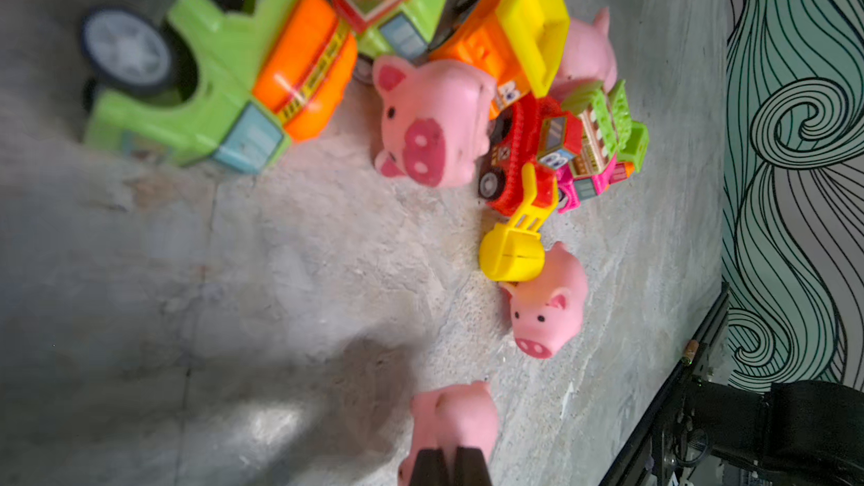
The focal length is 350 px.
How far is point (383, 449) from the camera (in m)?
0.121
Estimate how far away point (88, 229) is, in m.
0.071
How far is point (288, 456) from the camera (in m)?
0.099
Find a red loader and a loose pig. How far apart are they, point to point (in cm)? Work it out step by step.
Red loader: at (517, 166), depth ≈ 13.7 cm
Loose pig: at (546, 306), depth ≈ 14.4 cm
Difference in the image plane ≈ 5.3 cm
Depth difference = 14.4 - 13.7 = 0.7 cm
Total distance = √(difference in the image plane² + depth difference²) = √(5.3² + 0.7²) = 5.3 cm
